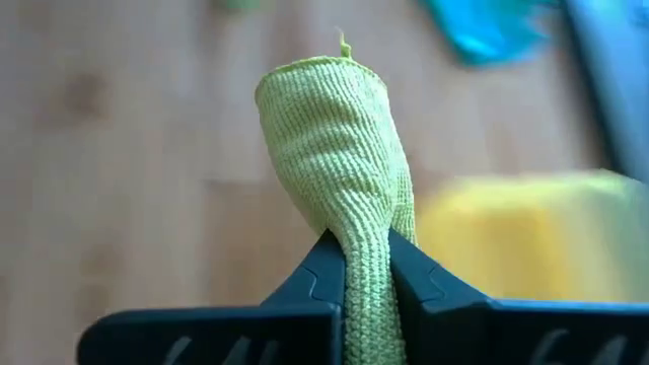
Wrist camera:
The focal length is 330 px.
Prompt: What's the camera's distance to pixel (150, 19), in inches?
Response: 9.0 inches

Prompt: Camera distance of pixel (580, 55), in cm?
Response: 39.9 centimeters

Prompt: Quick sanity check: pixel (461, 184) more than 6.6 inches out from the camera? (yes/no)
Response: yes

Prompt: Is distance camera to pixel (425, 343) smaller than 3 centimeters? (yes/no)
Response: no

